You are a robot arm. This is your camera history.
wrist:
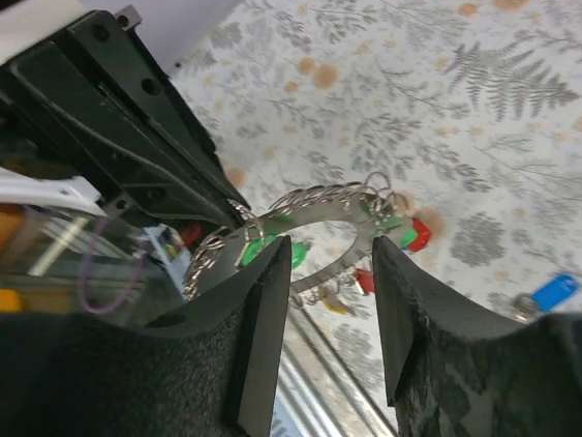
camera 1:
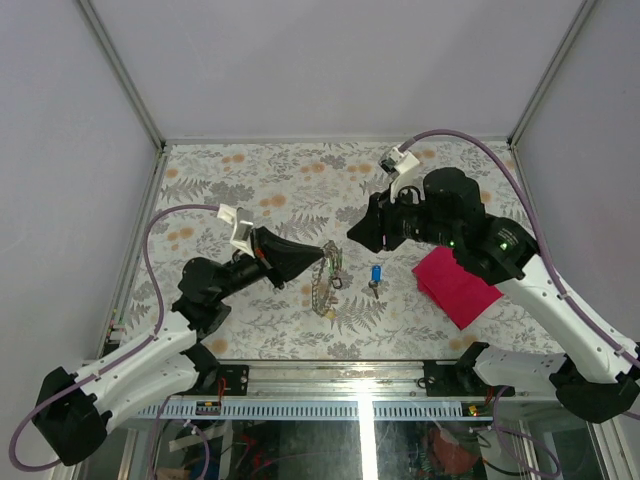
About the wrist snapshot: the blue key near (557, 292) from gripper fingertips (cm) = 35.0
